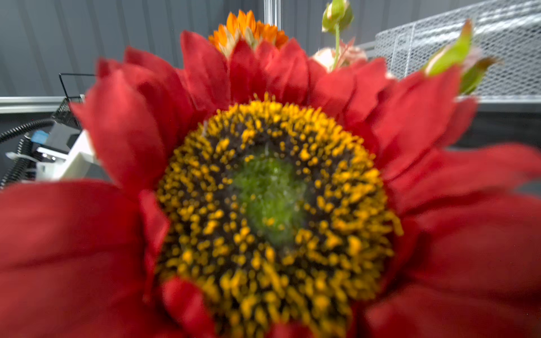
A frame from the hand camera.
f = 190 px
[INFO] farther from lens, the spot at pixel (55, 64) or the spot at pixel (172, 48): spot at pixel (172, 48)
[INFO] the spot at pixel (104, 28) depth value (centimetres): 45.9
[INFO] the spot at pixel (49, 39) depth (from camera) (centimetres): 41.5
